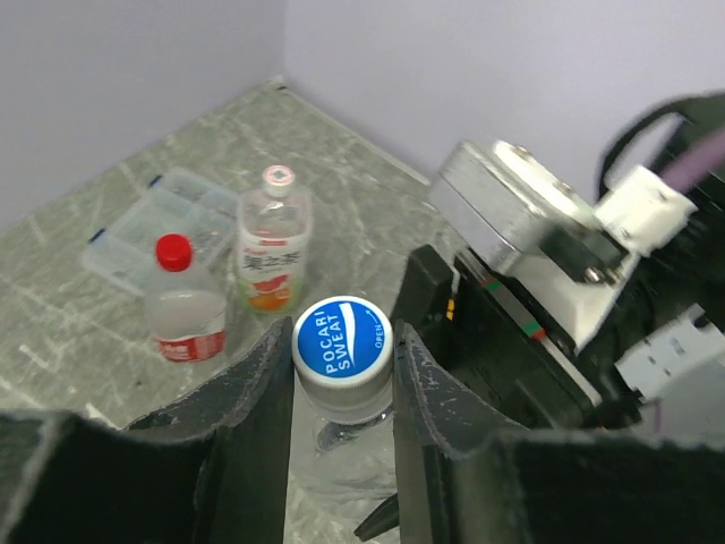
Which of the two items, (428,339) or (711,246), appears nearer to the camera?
(711,246)

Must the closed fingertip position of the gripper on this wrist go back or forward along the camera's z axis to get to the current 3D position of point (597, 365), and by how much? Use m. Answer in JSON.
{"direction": "forward", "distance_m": 0.033}

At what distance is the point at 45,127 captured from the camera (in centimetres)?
62.7

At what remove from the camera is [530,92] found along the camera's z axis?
0.72m

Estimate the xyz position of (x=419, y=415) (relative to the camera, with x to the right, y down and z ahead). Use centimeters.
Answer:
(1.0, 2.4, 8.3)

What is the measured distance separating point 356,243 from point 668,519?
736 millimetres

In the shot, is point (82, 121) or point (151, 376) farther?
point (82, 121)

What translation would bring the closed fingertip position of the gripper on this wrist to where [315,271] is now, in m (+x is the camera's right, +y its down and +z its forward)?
(-0.065, -0.019, 0.570)

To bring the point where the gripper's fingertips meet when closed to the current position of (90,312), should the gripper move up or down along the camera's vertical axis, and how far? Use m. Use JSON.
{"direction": "down", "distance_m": 0.032}

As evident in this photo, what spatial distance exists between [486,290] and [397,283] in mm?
543

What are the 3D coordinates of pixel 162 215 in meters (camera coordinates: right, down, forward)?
(-0.279, -0.078, 0.685)

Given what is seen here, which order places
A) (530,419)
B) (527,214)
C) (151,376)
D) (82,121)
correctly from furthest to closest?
(82,121) → (151,376) → (530,419) → (527,214)

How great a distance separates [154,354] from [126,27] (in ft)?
1.39

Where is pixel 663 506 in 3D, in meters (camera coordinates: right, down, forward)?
(0.020, 0.015, 0.032)

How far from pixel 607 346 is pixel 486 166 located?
0.10 meters

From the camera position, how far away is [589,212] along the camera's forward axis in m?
0.14

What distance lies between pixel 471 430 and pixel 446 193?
0.317 feet

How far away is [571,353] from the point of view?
0.18 m

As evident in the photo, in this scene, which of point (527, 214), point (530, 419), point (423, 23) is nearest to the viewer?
point (527, 214)

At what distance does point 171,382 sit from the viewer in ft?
1.93

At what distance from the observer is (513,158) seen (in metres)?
0.15

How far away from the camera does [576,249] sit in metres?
0.14

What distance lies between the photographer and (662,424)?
0.69 m

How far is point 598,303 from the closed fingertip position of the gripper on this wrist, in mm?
85

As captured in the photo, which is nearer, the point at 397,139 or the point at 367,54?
the point at 367,54

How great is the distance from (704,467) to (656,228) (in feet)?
0.37

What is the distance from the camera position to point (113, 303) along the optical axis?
62.8 cm
